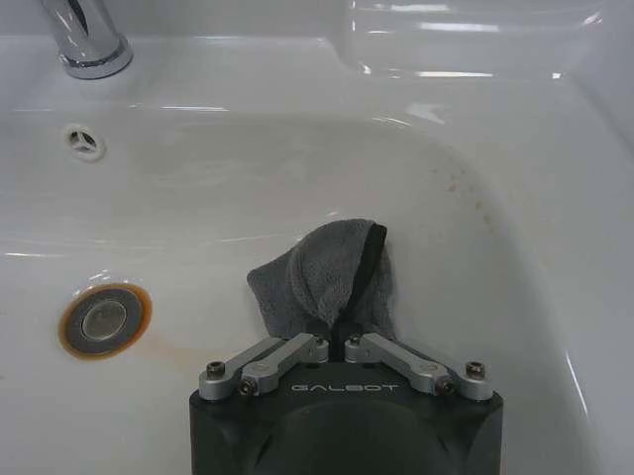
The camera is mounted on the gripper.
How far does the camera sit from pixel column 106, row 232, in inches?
about 12.4 inches

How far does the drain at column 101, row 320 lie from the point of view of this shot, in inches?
about 11.7 inches

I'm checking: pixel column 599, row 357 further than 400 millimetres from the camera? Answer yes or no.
no

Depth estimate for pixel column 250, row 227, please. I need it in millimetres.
about 302 millimetres

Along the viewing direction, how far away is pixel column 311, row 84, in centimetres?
about 27.3 centimetres

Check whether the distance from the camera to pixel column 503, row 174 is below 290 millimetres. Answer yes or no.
yes

